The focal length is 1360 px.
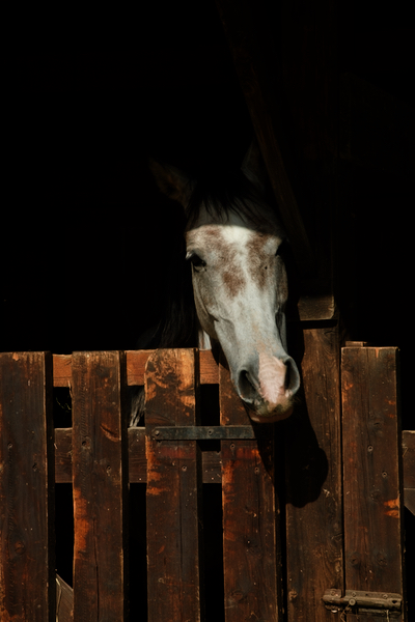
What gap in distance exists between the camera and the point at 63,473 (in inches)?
190

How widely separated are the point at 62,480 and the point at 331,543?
0.99 m

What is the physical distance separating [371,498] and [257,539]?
1.38ft

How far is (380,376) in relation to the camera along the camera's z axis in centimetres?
444

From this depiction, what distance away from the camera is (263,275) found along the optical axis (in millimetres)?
5055

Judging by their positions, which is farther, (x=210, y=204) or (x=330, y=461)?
(x=210, y=204)

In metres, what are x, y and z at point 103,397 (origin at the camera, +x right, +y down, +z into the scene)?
(-0.36, 0.30, 4.69)

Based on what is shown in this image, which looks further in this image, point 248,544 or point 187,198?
point 187,198

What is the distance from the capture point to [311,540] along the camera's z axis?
459 centimetres

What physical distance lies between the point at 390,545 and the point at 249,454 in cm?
58

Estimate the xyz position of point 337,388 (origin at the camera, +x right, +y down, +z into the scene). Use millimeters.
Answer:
(446, 265, 4676)

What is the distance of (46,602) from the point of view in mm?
4734

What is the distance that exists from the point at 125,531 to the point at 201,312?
120cm

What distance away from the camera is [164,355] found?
15.4 feet

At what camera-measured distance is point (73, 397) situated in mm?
4773

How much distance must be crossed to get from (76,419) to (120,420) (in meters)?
0.18

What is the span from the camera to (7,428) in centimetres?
485

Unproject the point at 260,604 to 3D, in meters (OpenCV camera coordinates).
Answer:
(0.18, 0.97, 4.49)

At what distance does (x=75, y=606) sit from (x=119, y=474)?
49 centimetres

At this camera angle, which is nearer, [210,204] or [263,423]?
[263,423]

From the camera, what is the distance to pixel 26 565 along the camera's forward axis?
4762 mm
